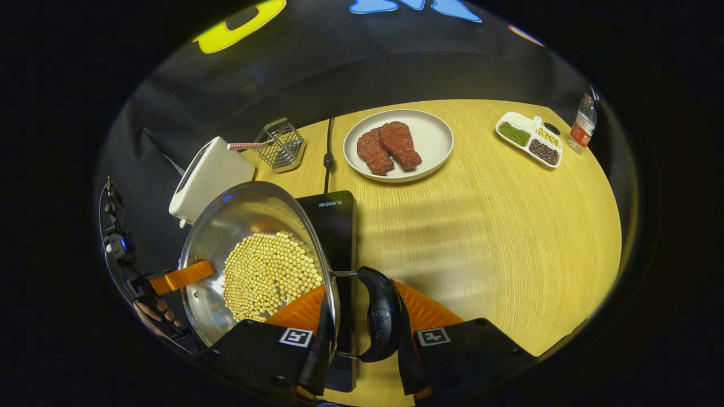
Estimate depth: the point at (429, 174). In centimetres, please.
27.7 centimetres.
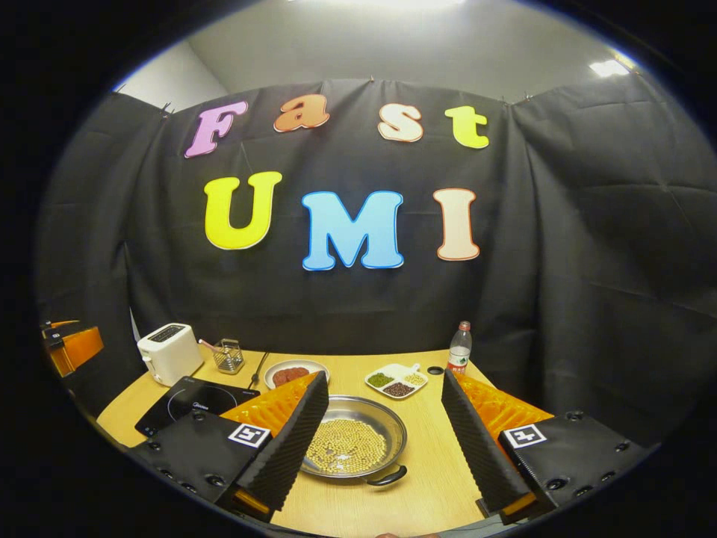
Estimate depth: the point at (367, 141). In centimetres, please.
78.8 centimetres.
